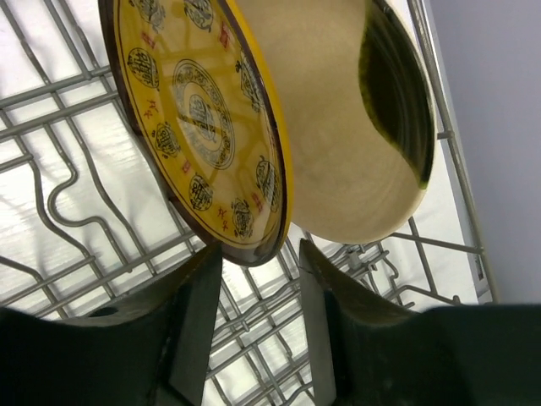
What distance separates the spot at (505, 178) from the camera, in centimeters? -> 35.3
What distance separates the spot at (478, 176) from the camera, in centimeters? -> 37.6
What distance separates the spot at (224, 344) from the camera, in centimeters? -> 24.6
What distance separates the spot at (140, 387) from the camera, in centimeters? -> 6.1
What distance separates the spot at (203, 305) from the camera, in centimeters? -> 10.4
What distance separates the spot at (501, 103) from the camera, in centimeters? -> 32.6
